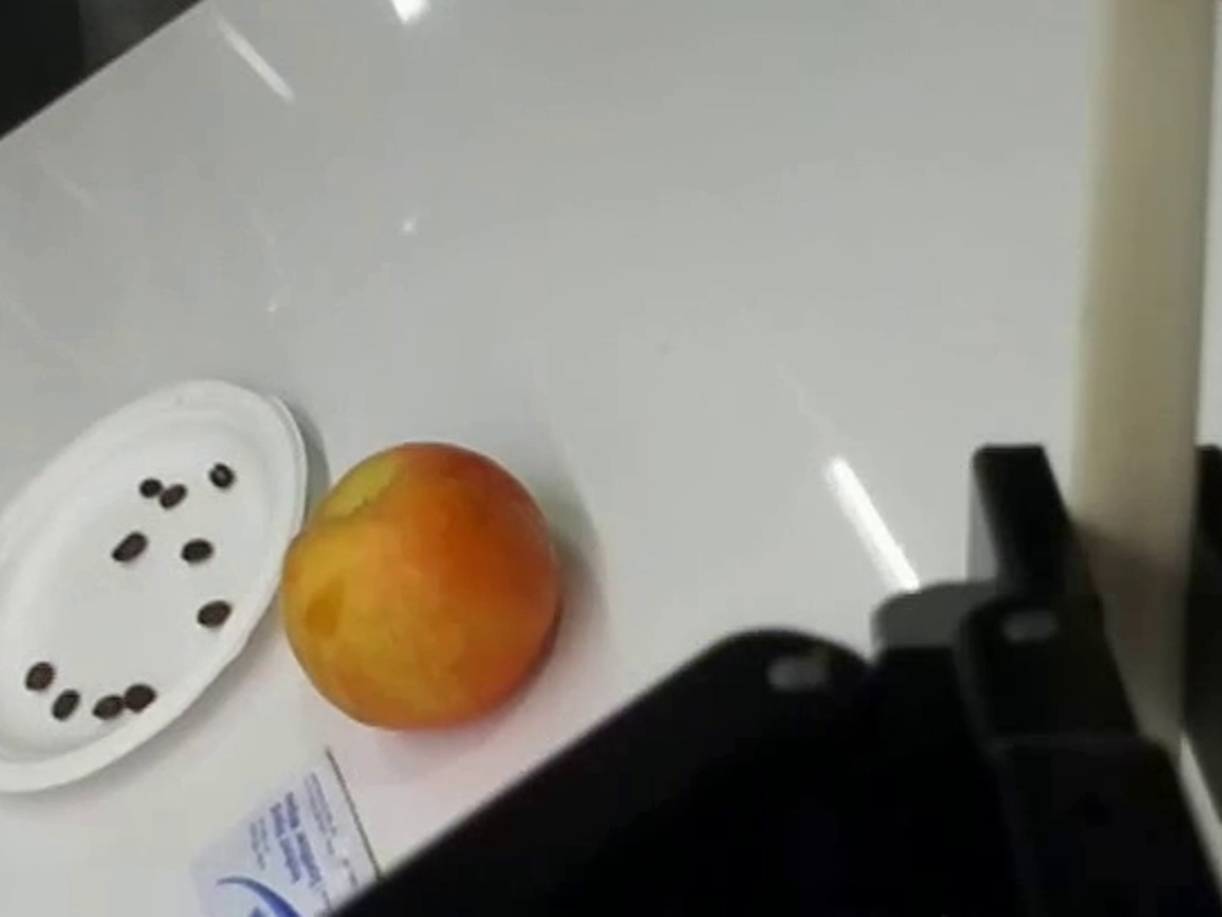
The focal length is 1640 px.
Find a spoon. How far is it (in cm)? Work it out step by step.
Pixel: (1151, 205)
Opposite edges: (1082, 255), (1207, 262)
Apparent size = √((1207 − 1082)² + (262 − 255)²) = 125 px
Actual size ≈ 1.1 cm
Depth = focal length × actual size ÷ apparent size = 1640 × 1.1 ÷ 125 = 14.4 cm
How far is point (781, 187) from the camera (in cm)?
54.1
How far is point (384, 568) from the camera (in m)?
0.427
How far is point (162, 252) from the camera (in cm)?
69.3
